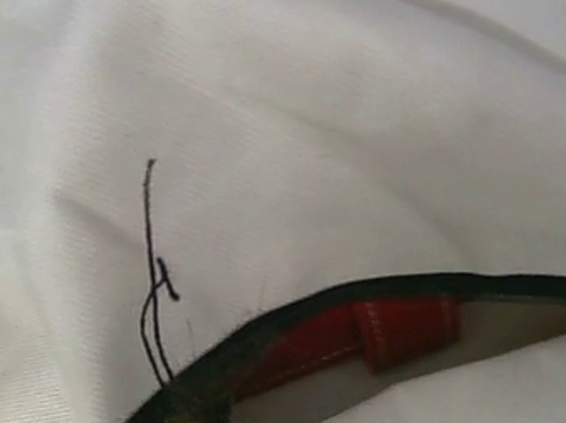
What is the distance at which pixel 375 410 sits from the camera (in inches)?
7.09

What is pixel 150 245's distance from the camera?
16.0cm

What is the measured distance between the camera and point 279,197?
15.9cm

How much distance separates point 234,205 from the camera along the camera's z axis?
0.520 ft

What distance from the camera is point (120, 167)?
0.16 metres

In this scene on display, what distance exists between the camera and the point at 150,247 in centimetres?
16.0

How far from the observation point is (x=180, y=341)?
160 mm
